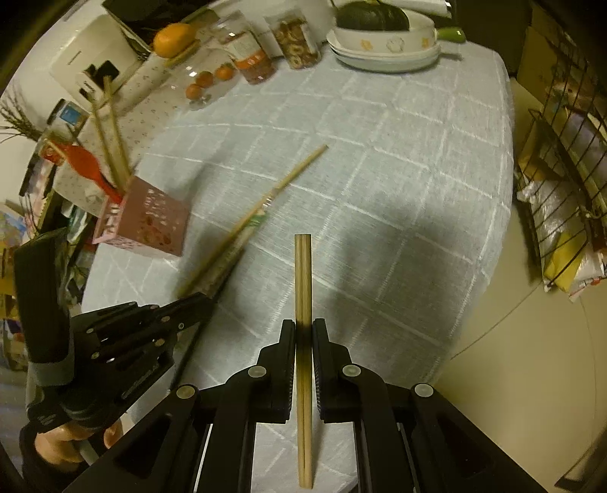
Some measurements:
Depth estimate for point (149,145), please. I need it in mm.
Looks like 519 millimeters.
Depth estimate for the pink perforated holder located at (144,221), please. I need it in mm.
Looks like 206 millimeters.
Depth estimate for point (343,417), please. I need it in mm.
Looks like 66 millimeters.
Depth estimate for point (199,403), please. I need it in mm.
Looks like 62 millimeters.
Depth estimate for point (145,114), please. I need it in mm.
Looks like 453 millimeters.
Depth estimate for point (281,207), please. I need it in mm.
Looks like 228 millimeters.
